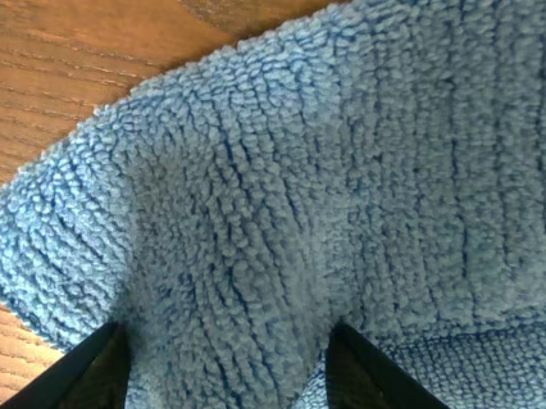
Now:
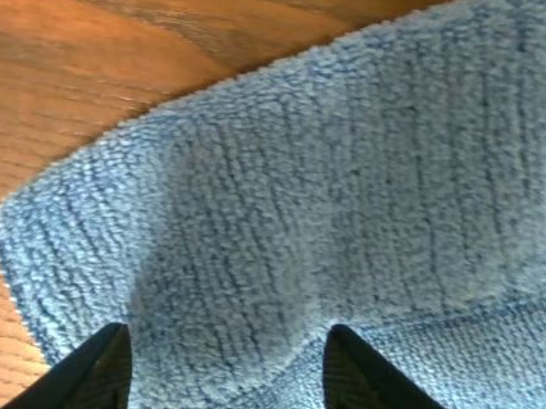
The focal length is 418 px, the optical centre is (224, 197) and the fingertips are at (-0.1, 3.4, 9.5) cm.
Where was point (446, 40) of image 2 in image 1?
out of view
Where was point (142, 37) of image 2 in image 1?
out of view
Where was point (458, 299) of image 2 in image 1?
[492, 309]
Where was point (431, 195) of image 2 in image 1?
[467, 187]
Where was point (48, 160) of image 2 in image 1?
[17, 144]
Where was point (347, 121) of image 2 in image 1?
[373, 96]
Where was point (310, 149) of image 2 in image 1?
[327, 130]
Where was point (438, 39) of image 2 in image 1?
out of view
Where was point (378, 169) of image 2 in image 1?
[405, 155]
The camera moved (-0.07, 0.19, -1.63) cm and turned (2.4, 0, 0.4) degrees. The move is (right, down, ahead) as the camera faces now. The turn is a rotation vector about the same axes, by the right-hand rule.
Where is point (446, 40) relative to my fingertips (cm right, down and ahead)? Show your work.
Match in image 1: out of view, so can't triangulate
Estimated depth: about 9.4 cm
Right of the camera = (x - centre x) * depth / focal length = (446 - 224) * 9.4 / 418 = 5.0 cm
Down from the camera = (y - centre y) * depth / focal length = (40 - 197) * 9.4 / 418 = -3.5 cm
Offset = (right, down, depth) - fingertips = (5.0, -3.5, 9.4) - (-0.1, 3.4, 9.5) = (5.1, -6.9, -0.1) cm
Between the fingers? no
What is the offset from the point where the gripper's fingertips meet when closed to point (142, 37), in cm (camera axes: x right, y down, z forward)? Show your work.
Match in image 1: out of view, so can't triangulate
Estimated depth: about 10.4 cm
Right of the camera = (x - centre x) * depth / focal length = (142 - 224) * 10.4 / 418 = -2.0 cm
Down from the camera = (y - centre y) * depth / focal length = (37 - 197) * 10.4 / 418 = -4.0 cm
Offset = (right, down, depth) - fingertips = (-2.0, -4.0, 10.4) - (-0.1, 3.4, 9.5) = (-1.9, -7.4, 0.9) cm
Between the fingers? no
